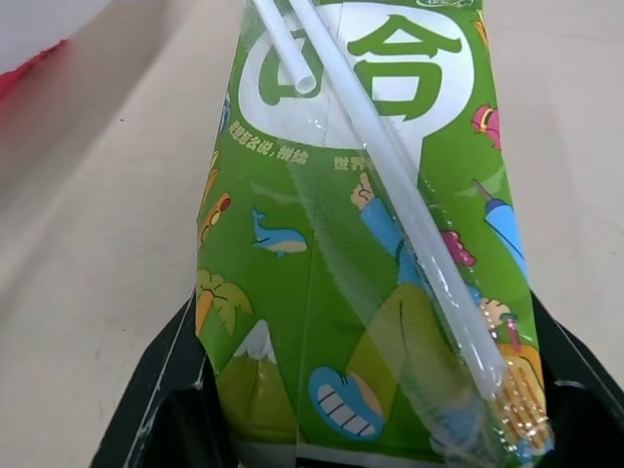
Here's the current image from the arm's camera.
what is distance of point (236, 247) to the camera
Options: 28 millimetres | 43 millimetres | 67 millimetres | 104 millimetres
67 millimetres
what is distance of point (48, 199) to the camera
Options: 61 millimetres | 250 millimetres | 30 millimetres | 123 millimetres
123 millimetres
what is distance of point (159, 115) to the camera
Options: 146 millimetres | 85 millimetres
146 millimetres
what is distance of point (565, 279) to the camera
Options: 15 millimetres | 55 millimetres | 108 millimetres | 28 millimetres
108 millimetres
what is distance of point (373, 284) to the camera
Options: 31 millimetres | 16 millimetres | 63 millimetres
63 millimetres
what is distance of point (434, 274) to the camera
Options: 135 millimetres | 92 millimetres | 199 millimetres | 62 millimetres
62 millimetres
